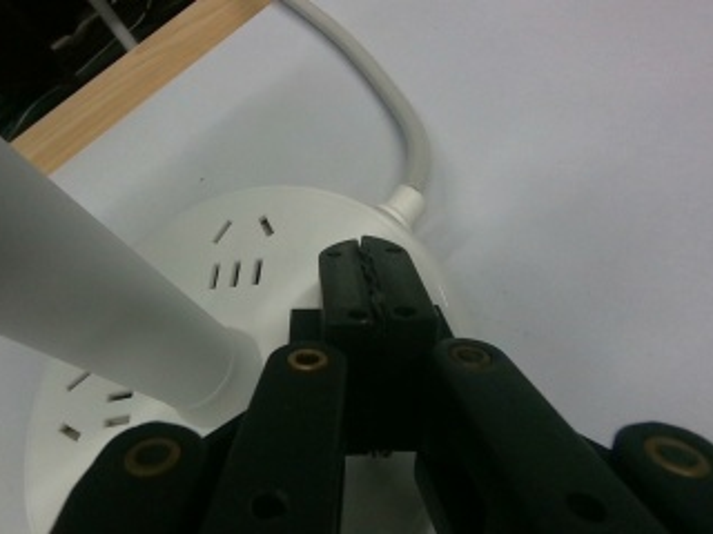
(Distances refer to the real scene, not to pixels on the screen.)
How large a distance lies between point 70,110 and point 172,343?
0.915 feet

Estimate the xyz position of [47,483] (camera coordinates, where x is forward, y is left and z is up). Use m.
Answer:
(0.111, 0.075, -0.053)

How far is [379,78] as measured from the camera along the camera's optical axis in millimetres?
189

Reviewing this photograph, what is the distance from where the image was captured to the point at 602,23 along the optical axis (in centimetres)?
17.4

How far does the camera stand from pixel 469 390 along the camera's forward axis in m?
0.067

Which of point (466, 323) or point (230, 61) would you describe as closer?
point (466, 323)

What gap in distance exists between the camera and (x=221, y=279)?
0.128 m

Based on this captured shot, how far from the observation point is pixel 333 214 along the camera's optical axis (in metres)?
0.129

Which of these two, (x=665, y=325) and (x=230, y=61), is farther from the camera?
(x=230, y=61)

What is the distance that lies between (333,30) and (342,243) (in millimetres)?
143

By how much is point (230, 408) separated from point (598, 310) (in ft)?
0.311

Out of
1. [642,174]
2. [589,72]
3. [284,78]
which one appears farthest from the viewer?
[284,78]

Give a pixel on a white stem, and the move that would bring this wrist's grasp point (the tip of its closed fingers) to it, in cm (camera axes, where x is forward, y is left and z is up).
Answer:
[7,254], offset (-5.6, 4.4, 0.9)

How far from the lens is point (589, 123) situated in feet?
0.513

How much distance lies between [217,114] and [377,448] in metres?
0.177

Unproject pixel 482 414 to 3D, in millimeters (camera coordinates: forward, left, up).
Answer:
(62, -16, -19)

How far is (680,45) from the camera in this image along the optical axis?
16.1 centimetres

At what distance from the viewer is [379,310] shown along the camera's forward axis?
82mm
